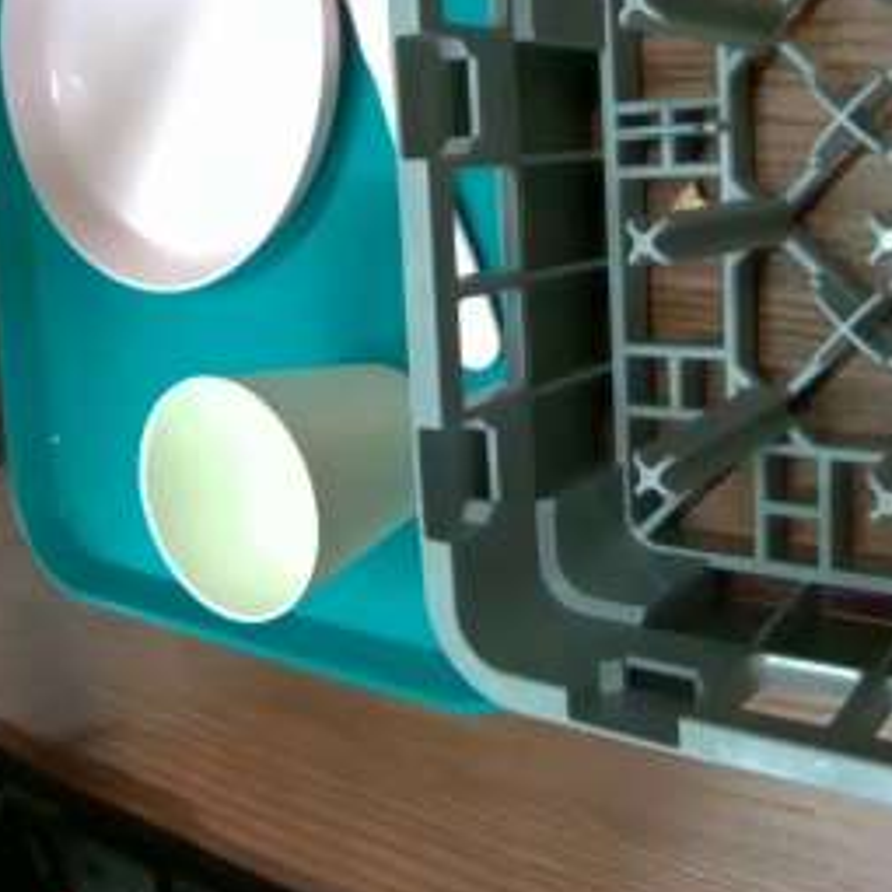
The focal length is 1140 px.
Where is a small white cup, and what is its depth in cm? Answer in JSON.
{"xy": [274, 452], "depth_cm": 33.5}
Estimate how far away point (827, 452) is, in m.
0.31
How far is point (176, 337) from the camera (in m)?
0.48
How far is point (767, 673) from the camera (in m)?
0.28
